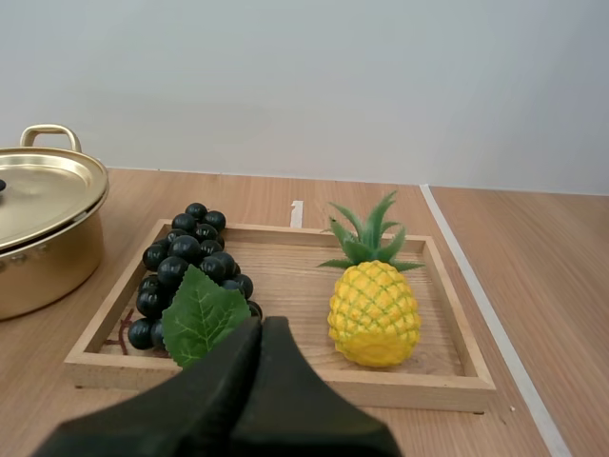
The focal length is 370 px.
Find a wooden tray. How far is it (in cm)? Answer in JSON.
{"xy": [295, 307], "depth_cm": 28.9}
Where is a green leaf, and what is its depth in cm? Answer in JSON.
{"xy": [204, 313], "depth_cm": 22.0}
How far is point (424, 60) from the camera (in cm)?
40.3
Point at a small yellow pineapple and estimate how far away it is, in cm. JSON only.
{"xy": [374, 309], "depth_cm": 21.7}
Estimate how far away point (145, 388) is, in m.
0.23
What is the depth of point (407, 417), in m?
0.23
